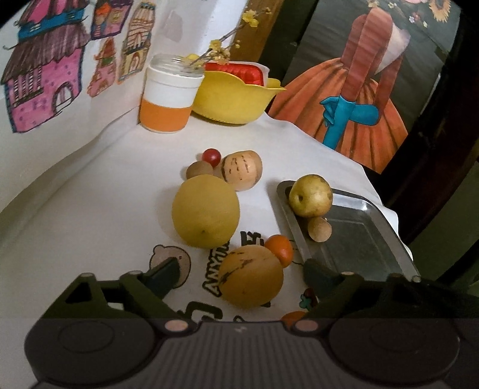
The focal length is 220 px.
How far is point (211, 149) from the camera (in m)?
0.27
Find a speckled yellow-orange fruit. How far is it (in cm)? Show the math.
Position in the image: (250, 274)
Edge pixels: (219, 288), (281, 264)
Size in the image = √((281 - 219)² + (288 - 264)²) = 66 px
Physical size ≈ 4.6 cm
Distance = focal length · physical size / size in the image = 220 · 4.6 / 66 = 15.3 cm
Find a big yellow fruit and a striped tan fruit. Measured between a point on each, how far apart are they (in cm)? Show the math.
Big yellow fruit: at (205, 211), depth ≈ 15.0 cm
Striped tan fruit: at (242, 168), depth ≈ 22.9 cm
Gap in the image plane ≈ 5.0 cm
Depth gap = 22.9 - 15.0 = 7.9 cm
Distance = √(gap in the image plane² + depth gap²) = √(5.0² + 7.9²) = 9.3 cm
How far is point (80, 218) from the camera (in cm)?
15.2
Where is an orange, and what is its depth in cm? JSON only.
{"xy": [278, 245], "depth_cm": 18.3}
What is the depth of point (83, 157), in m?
0.19
